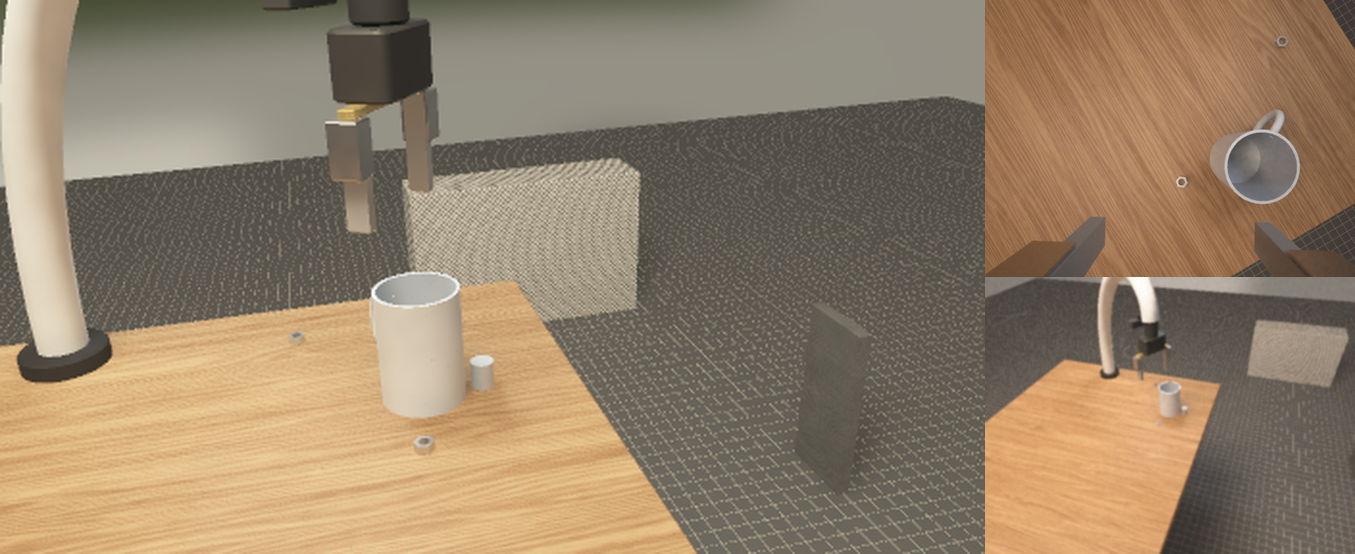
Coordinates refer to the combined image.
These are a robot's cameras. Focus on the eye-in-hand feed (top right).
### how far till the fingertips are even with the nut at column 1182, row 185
20.9cm

